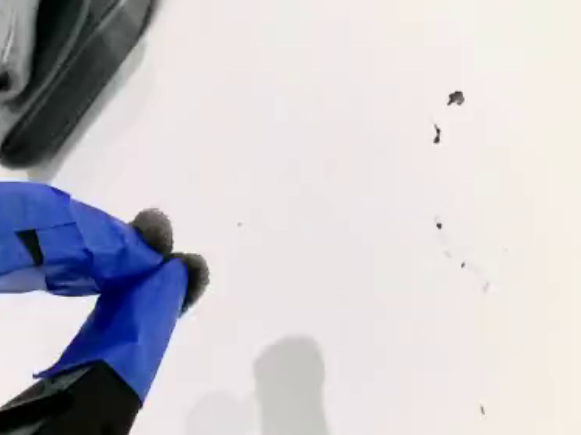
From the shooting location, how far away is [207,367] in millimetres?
168

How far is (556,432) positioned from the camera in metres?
0.110

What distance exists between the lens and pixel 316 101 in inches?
6.91

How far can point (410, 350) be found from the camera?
5.19 inches

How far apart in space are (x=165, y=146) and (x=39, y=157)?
0.289 ft

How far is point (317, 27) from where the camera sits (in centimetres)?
18.6

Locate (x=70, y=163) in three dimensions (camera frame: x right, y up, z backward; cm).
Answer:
(-8.6, 2.1, -26.8)

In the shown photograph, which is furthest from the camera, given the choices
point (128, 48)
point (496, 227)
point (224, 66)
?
point (128, 48)

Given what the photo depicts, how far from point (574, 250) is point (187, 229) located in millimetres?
107

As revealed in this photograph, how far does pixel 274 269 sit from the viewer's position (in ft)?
0.540

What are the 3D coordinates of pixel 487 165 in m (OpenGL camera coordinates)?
(0.037, 0.010, -0.135)

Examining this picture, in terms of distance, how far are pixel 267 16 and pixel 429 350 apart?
0.383 feet

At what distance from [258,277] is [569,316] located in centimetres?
7.3

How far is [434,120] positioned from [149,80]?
130 millimetres

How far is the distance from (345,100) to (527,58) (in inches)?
1.75

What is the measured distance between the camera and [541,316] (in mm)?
118

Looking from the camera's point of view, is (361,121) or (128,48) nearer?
(361,121)

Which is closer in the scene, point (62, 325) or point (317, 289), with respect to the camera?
point (317, 289)

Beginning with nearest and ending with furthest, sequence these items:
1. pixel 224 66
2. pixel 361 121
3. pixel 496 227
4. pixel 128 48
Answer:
1. pixel 496 227
2. pixel 361 121
3. pixel 224 66
4. pixel 128 48

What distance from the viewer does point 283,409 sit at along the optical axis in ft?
0.484

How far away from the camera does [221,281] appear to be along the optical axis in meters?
0.176

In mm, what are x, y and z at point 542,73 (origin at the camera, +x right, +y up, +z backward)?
(46, 27, -133)
